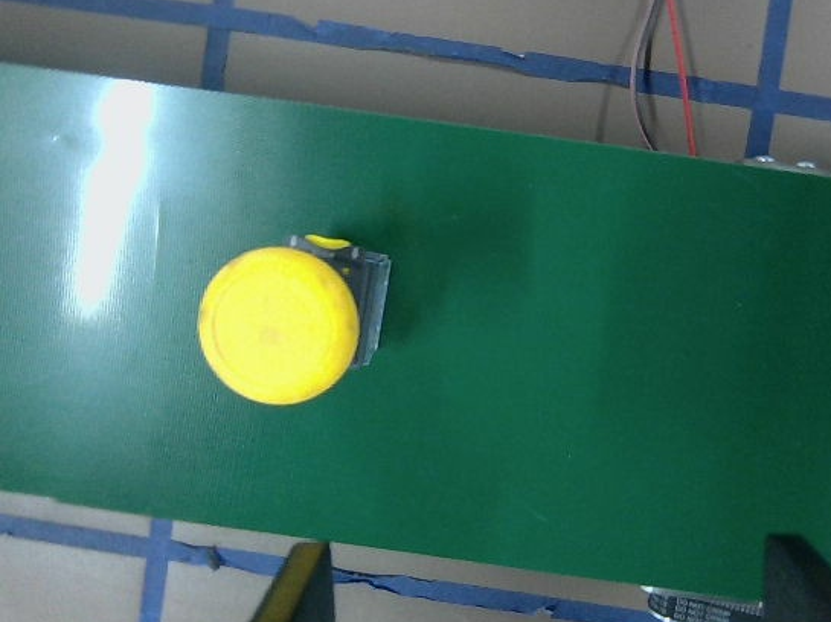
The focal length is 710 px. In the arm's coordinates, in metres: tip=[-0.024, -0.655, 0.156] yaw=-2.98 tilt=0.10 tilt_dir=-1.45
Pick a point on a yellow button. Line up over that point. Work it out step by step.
Yellow button: pixel (279, 317)
Going straight down, the gripper lands at: (525, 463)
Offset right in the image ≈ -0.066 m
Offset up in the image ≈ 0.054 m
Image right, in the arm's axes = (cos(yaw), sin(yaw)) = (cos(-2.98), sin(-2.98)) = (-0.987, -0.161)
Image up, in the arm's axes = (-sin(yaw), cos(yaw)) = (0.161, -0.987)
Move = offset right · image right + offset up · image up = -0.066 · (-0.987, -0.161) + 0.054 · (0.161, -0.987) = (0.074, -0.043) m
Goal = tip + move = (-0.024, -0.655) + (0.074, -0.043) = (0.050, -0.698) m
Distance to move = √(0.074² + (-0.043)²) = 0.086 m
Already lined up (within 0.02 m)? 0.086 ≥ 0.02, so no
